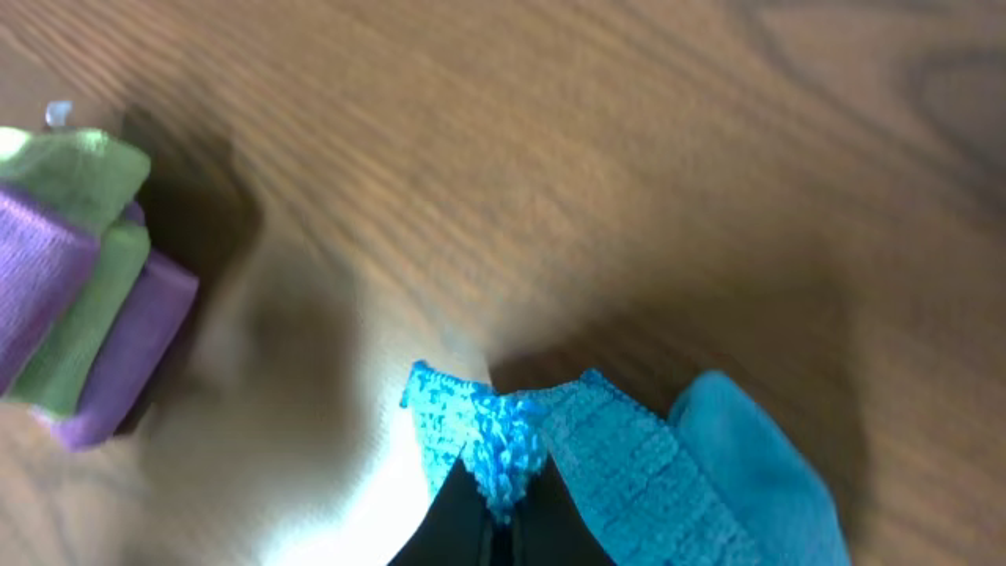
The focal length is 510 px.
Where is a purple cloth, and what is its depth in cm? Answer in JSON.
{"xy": [159, 301], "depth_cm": 29.8}
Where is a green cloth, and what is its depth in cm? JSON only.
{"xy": [47, 385], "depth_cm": 26.9}
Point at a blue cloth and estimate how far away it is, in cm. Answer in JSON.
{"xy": [697, 489], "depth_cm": 21.9}
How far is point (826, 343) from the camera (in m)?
0.244
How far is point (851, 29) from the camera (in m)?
0.265
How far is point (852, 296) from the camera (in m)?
0.244
